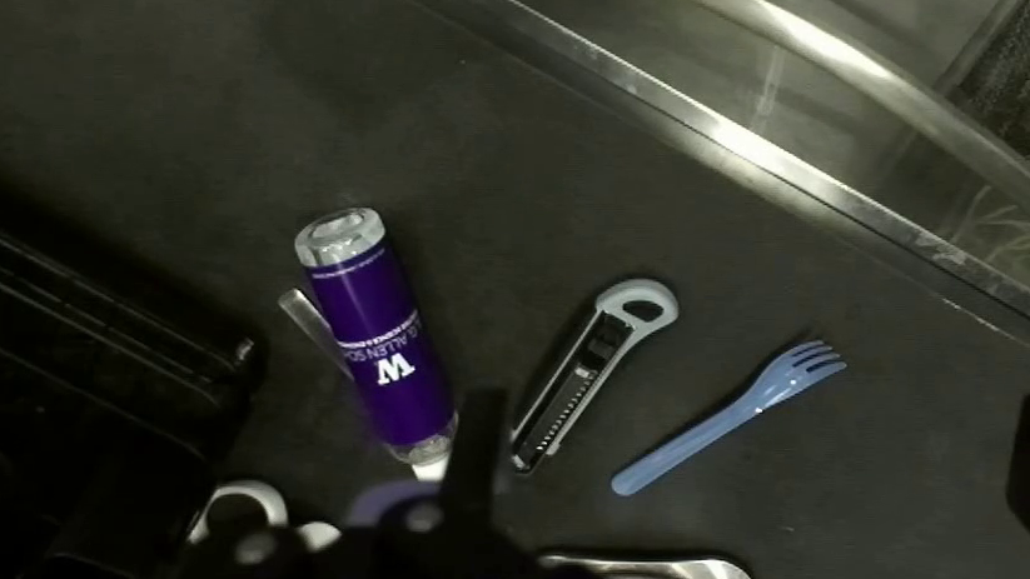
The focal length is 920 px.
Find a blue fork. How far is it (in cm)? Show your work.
Pixel: (726, 420)
Opposite edges: (610, 480), (832, 348)
Size in the image = √((832 − 610)² + (480 − 348)²) = 258 px
Actual size ≈ 18.1 cm
Distance from the camera = focal length × actual size / size in the image = 920 × 18.1 / 258 = 64.5 cm
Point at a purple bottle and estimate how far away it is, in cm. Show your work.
Pixel: (374, 344)
Opposite edges: (345, 361), (423, 329)
Size in the image = √((423 − 345)² + (361 − 329)²) = 84 px
Actual size ≈ 4.9 cm
Distance from the camera = focal length × actual size / size in the image = 920 × 4.9 / 84 = 53.7 cm
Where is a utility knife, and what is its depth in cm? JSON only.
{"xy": [588, 375], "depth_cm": 58.4}
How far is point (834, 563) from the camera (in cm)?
67.7
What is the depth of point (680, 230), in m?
0.552
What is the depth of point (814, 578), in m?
0.686
